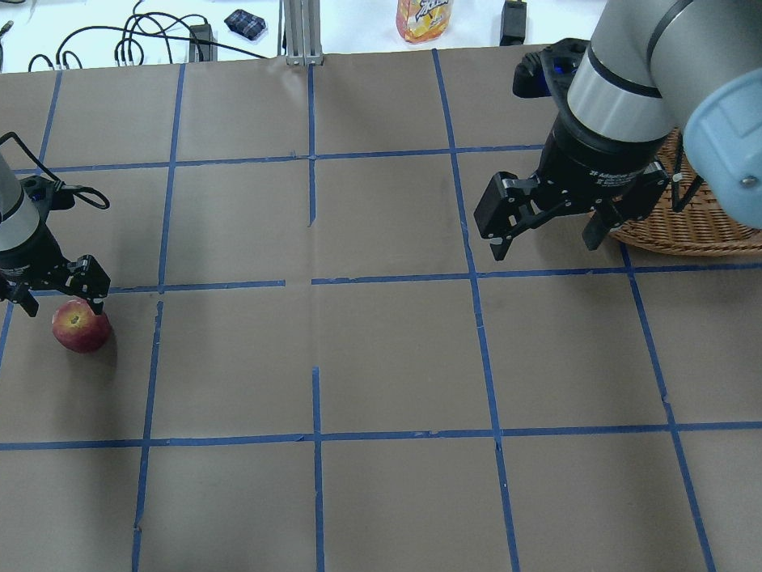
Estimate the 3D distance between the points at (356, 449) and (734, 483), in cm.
49.3
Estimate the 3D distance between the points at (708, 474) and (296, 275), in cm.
62.1
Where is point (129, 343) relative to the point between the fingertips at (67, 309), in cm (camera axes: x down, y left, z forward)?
5.4, -6.1, 8.0
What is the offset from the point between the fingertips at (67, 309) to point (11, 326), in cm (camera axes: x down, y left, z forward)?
3.0, 12.7, 9.7
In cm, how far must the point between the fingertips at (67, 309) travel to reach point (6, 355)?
16.9
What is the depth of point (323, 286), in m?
0.880
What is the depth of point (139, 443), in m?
0.797
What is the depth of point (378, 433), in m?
0.780
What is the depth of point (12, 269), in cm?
64.7
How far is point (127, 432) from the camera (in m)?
0.803
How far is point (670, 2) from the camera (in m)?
0.291
